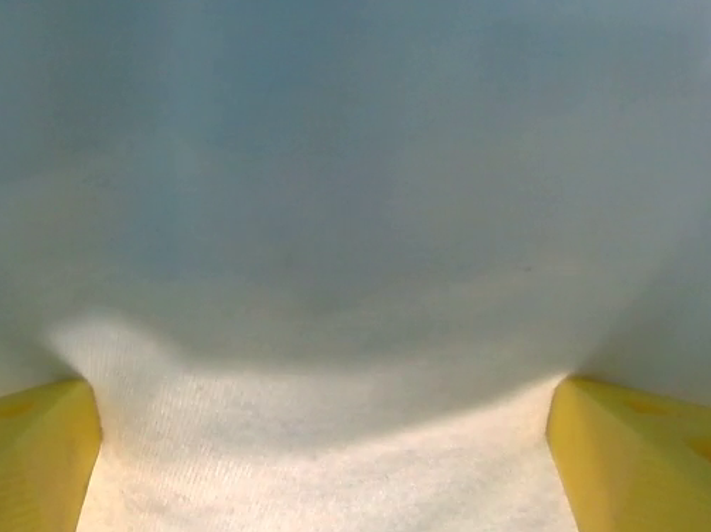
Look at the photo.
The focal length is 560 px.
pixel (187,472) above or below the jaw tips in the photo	below
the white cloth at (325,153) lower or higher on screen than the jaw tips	higher
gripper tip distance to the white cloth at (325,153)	0.043 meters
